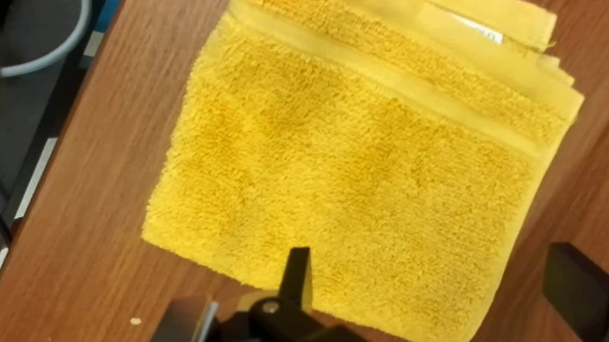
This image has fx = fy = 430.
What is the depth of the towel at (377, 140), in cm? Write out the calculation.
Actual size ≈ 18.9 cm
Opposite edges: (190, 73), (534, 196)
Size in pixels = sqrt((534 - 190)^2 + (196 - 73)^2) = 365 px
Distance = focal length * actual size / size in pixels = 430 * 18.9 / 365 = 22.3 cm
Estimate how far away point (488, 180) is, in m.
0.230
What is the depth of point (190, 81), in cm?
21.1
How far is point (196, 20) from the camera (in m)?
0.210
